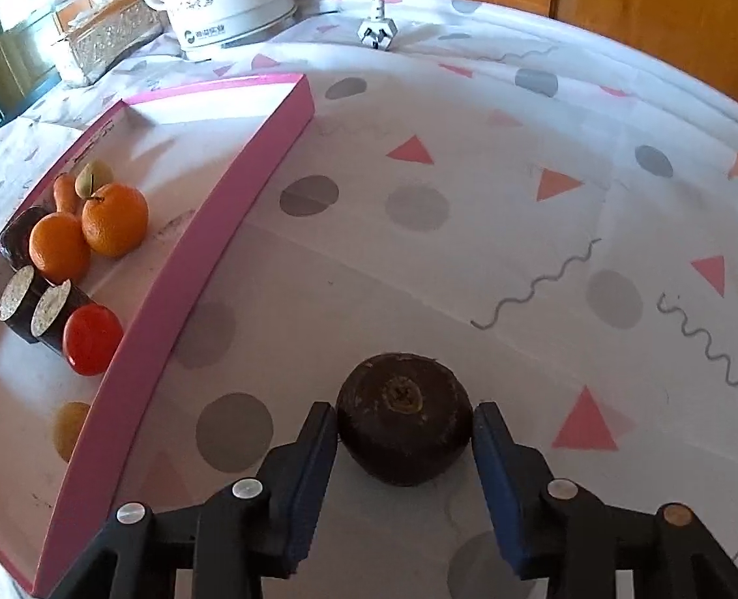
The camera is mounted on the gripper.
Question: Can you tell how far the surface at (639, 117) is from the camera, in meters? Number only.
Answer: 0.203

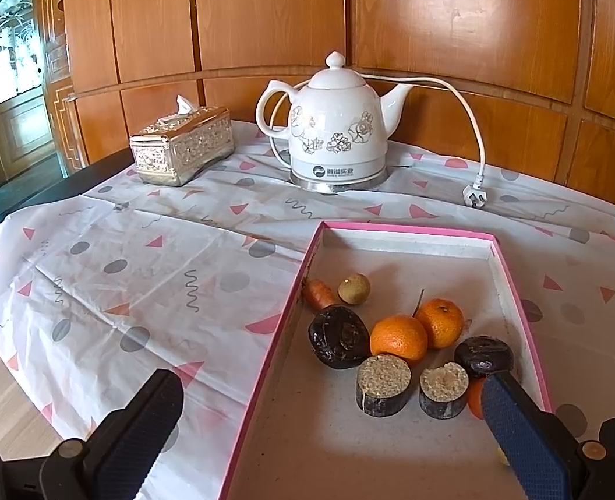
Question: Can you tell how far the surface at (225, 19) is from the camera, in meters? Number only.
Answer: 0.629

